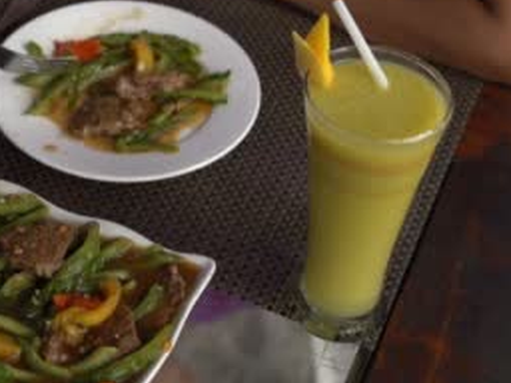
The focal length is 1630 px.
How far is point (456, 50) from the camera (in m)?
1.212
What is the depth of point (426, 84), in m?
0.985
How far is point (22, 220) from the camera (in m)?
1.021
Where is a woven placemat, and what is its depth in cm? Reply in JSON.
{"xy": [172, 208], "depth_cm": 107.0}
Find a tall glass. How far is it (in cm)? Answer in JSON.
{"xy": [364, 180], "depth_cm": 95.7}
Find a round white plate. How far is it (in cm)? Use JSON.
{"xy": [126, 164], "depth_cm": 107.8}
